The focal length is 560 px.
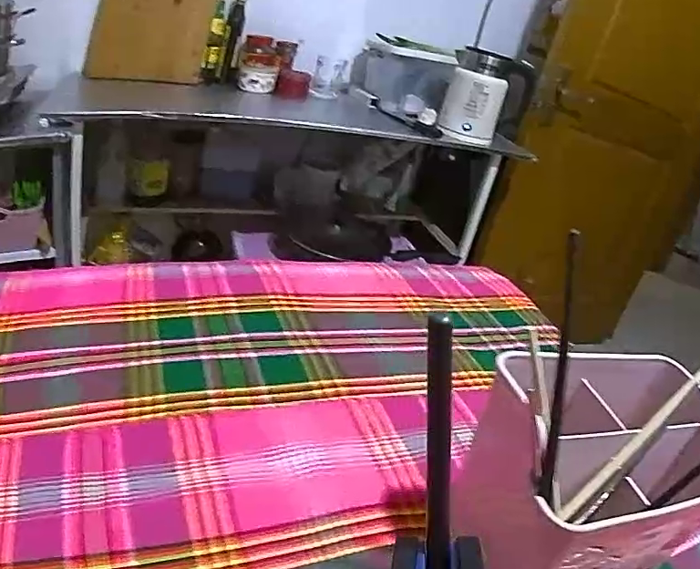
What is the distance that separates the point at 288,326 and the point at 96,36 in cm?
124.1

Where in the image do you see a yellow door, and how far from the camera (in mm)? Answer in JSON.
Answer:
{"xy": [640, 72], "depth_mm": 1490}

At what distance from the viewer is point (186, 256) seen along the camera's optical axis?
1620 millimetres

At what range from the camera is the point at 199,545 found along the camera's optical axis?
0.973ft

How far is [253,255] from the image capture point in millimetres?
1472

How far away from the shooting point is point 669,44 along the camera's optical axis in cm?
145.5

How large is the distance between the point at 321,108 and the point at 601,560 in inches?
50.37

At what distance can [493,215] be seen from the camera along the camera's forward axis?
1.62 m

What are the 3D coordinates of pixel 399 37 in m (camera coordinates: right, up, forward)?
(0.111, 0.697, 1.462)

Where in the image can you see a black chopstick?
[437, 445]

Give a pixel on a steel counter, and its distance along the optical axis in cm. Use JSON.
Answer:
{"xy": [264, 107], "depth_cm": 127.4}

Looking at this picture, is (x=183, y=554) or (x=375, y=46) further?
(x=375, y=46)

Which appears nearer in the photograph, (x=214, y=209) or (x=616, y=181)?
(x=214, y=209)

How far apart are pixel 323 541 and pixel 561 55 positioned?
1474 mm

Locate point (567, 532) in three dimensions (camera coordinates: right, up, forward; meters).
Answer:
(0.097, -0.110, 0.221)

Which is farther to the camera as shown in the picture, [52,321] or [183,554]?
[52,321]

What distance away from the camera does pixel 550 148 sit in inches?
60.56

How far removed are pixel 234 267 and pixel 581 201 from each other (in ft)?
4.62

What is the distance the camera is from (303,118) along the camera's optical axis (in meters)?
1.23

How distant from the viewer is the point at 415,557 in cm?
10.0
